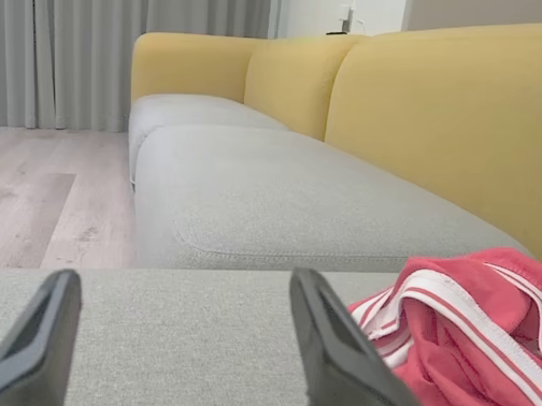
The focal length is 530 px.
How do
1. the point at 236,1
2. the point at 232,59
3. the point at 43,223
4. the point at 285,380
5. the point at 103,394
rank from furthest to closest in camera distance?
the point at 236,1
the point at 232,59
the point at 43,223
the point at 285,380
the point at 103,394

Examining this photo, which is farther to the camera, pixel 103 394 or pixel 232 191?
pixel 232 191

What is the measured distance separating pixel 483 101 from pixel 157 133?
2.831 feet

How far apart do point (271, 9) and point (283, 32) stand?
0.401 m

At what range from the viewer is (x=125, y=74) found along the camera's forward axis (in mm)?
3636

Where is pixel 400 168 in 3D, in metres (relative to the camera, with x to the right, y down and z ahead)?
(0.304, -0.081, 1.339)

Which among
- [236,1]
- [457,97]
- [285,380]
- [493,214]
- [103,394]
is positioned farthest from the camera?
[236,1]

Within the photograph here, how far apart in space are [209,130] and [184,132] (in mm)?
84

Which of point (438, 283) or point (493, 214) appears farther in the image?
point (493, 214)

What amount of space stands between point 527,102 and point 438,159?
9.63 inches

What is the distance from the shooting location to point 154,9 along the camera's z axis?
3.601 m

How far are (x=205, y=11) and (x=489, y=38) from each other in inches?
113.76

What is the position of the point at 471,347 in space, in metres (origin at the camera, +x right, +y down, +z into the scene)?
(0.105, 0.077, 0.291)

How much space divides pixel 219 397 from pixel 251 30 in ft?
12.334

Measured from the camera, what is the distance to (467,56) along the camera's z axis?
3.793ft

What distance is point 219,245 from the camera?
0.703 m

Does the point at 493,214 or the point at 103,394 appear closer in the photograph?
the point at 103,394

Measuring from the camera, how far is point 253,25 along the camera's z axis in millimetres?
3820

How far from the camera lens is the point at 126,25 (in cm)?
357.6

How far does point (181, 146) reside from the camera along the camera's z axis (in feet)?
4.231

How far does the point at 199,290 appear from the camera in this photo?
17.81 inches

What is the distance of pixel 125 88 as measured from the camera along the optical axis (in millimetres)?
3665

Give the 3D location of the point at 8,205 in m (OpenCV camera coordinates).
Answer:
(-0.959, 0.004, 1.807)
